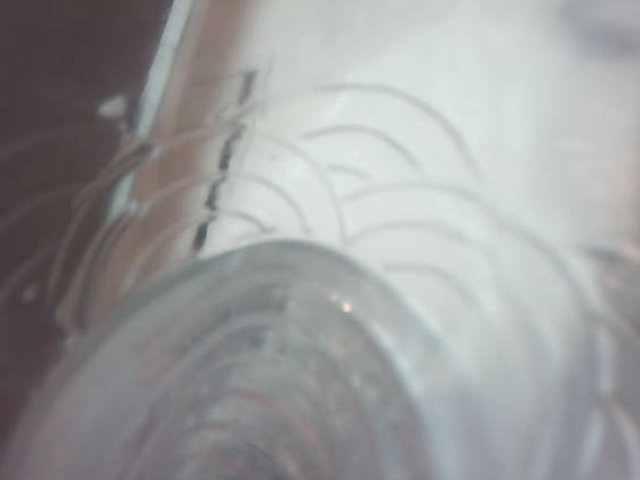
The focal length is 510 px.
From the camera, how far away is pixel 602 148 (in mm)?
181

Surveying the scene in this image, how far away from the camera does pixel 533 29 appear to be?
0.214 m

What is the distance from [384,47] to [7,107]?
10.42 inches

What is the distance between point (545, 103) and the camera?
200 millimetres

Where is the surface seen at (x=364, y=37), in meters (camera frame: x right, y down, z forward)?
(0.025, -0.114, 0.289)

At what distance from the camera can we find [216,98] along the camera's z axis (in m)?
0.387

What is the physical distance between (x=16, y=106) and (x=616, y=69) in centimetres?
36.8

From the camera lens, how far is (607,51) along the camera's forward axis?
0.189 meters

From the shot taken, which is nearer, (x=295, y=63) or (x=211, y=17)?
(x=295, y=63)

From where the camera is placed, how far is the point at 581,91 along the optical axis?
19.1 cm

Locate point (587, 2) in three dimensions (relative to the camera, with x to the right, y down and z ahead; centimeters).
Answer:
(10.5, -9.3, 20.1)

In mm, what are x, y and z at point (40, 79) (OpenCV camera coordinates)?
(-201, -115, 373)

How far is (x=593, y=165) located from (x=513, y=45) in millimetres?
69

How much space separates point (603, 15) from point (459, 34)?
0.064 meters

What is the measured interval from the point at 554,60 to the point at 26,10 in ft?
1.133

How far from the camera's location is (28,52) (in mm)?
364

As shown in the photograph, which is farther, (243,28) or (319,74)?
(243,28)

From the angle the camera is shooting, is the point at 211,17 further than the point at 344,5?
Yes

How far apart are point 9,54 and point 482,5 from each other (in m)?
0.311

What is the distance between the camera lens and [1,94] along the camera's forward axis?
0.355m

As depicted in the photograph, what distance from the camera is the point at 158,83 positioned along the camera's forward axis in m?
0.453
